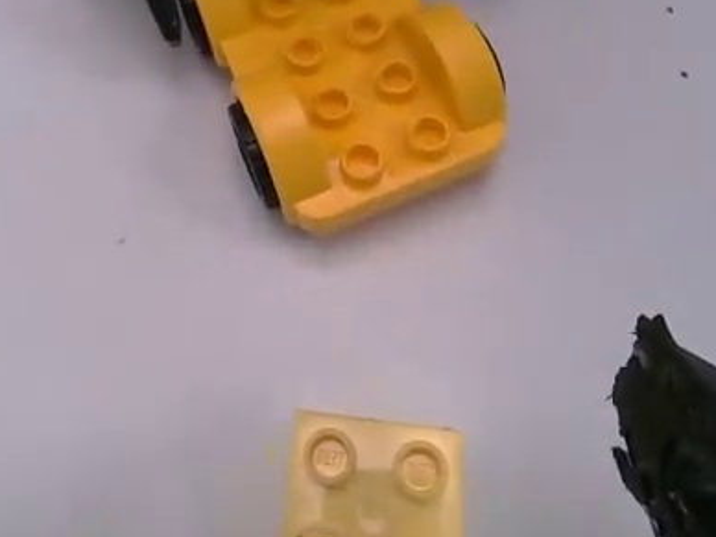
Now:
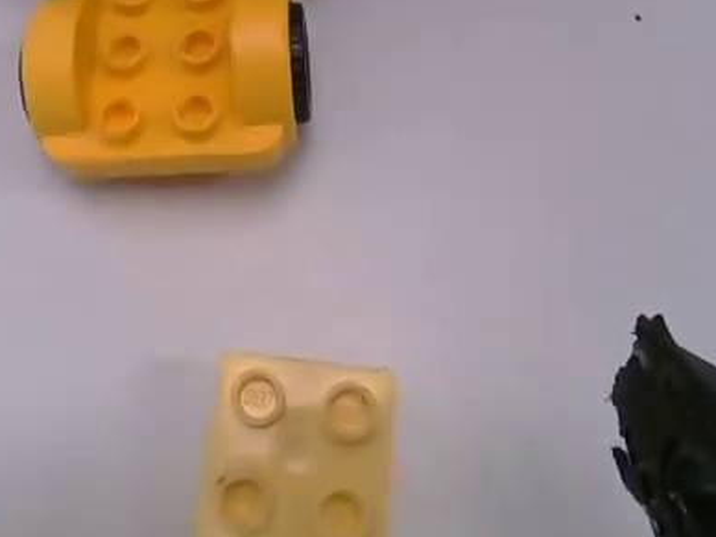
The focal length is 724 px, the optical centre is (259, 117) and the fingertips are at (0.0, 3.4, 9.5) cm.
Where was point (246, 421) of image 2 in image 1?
[319, 481]
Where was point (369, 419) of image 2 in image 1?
[440, 478]
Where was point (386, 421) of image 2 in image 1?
[456, 480]
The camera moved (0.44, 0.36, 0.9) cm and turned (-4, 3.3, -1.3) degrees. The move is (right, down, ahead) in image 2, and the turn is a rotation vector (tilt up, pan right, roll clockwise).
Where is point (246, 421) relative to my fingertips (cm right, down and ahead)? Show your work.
In image 1: (319, 481)
Lens distortion: small
With the camera's turn undone = (319, 481) rotated by (4, -3.3, 1.3) degrees = (269, 420)
Disparity in x = 269 - 246 = 23 px
Pixels from centre = 269 - 259 = 10 px
Depth = (focal length * move right - pixels from centre * move ahead) / disparity = (724 * 0.44 - 10 * 0.9) / 23 = (318.56 - 9) / 23 = 309.56 / 23 = 13.5 cm
Right of the camera = (x - centre x) * depth / focal length = (246 - 259) * 13.5 / 724 = -0.2 cm
Down from the camera = (y - centre y) * depth / focal length = (421 - 117) * 13.5 / 724 = 5.7 cm
From the fingertips = (right, down, depth) - fingertips = (-0.2, 5.7, 13.5) - (0.0, 3.4, 9.5) = (-0.2, 2.3, 4.0) cm
Between the fingers? no
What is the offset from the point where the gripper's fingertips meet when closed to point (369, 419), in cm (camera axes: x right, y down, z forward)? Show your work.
In image 1: (440, 478)
Lens distortion: small, but the shift is too small to rely on once the turn is undone
Estimated depth ~ 12.5 cm
Right of the camera = (x - centre x) * depth / focal length = (369 - 259) * 12.5 / 724 = 1.9 cm
Down from the camera = (y - centre y) * depth / focal length = (419 - 117) * 12.5 / 724 = 5.2 cm
From the fingertips = (right, down, depth) - fingertips = (1.9, 5.2, 12.5) - (0.0, 3.4, 9.5) = (1.9, 1.8, 3.0) cm
Between the fingers? no
